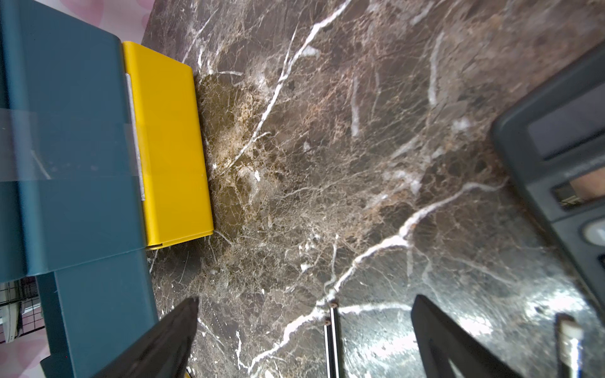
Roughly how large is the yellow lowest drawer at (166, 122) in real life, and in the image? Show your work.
Actual span ≈ 20.4 cm
Opposite edges: (158, 53), (181, 242)
Span in pixels = sqrt((181 - 158)^2 + (242 - 53)^2) = 190 px
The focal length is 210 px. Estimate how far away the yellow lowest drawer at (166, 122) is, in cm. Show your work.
Depth = focal length * actual span / span in pixels = 210 * 20.4 / 190 = 22.5 cm
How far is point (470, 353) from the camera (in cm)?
6.3
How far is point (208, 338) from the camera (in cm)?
30.3
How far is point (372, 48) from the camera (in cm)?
15.7
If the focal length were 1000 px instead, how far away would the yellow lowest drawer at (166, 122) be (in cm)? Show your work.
Depth = focal length * actual span / span in pixels = 1000 * 20.4 / 190 = 107.4 cm
